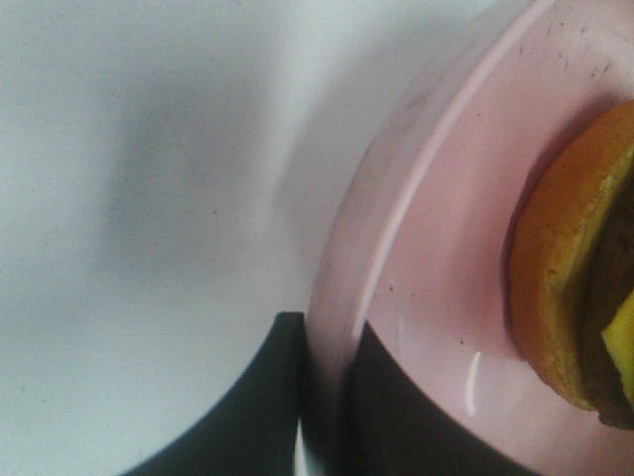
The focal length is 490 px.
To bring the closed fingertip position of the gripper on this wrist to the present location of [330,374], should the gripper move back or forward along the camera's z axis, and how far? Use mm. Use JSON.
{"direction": "back", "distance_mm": 29}

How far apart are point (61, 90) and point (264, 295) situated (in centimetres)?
9.3

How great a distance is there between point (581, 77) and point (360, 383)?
0.105m

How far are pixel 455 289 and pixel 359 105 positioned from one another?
0.084m

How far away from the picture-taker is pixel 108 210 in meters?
0.147

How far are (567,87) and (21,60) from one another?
0.144 m

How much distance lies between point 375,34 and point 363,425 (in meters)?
0.154

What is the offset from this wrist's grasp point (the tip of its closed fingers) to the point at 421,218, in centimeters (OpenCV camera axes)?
(2.8, -3.1, 1.1)

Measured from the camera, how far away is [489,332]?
0.148 m

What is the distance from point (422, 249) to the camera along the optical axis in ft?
0.437

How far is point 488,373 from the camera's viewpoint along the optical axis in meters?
0.150

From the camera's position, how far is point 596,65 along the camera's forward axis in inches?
5.32

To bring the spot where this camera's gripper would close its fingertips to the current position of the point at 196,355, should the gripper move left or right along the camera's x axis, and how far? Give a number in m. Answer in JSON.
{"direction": "left", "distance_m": 0.042}

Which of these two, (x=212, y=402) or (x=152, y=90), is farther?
(x=212, y=402)

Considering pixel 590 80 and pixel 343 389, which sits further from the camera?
pixel 590 80

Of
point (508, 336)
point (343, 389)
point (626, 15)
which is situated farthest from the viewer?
point (508, 336)

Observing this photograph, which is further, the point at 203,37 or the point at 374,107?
the point at 374,107

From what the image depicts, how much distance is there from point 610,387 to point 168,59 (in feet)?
0.505

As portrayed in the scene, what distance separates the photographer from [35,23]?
0.129m

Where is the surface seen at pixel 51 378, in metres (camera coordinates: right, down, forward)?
(-0.078, 0.047, 0.147)

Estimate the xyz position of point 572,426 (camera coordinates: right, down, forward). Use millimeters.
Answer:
(84, 69, 165)

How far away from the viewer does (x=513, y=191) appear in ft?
0.466

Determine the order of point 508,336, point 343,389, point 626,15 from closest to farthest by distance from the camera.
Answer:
1. point 343,389
2. point 626,15
3. point 508,336

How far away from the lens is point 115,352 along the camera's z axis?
15.6cm

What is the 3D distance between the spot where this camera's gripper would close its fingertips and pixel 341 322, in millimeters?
31

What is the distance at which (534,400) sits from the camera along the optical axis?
0.158 metres

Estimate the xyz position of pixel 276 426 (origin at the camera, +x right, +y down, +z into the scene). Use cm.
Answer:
(-0.6, 3.0, 7.2)
